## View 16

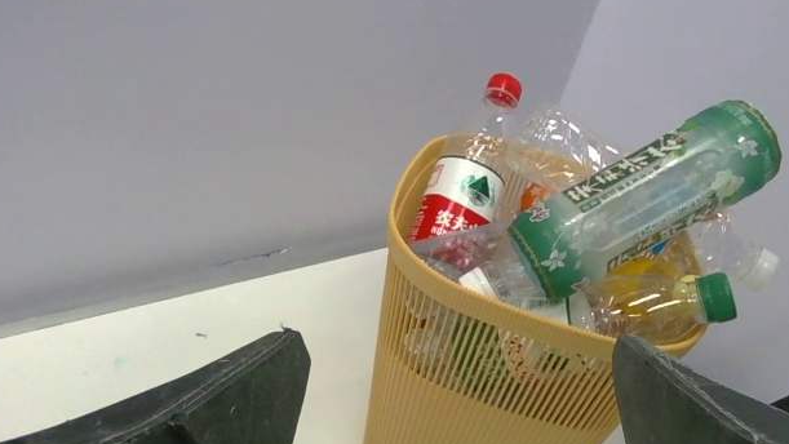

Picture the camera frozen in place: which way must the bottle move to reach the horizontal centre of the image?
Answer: Left
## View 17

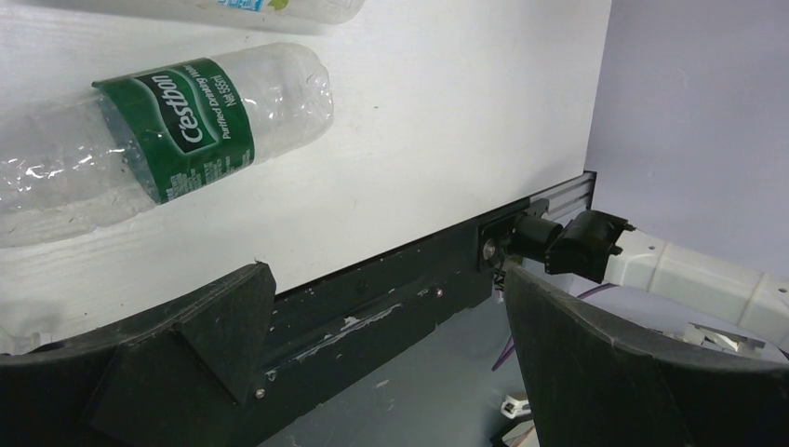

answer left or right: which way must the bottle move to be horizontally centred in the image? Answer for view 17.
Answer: Right
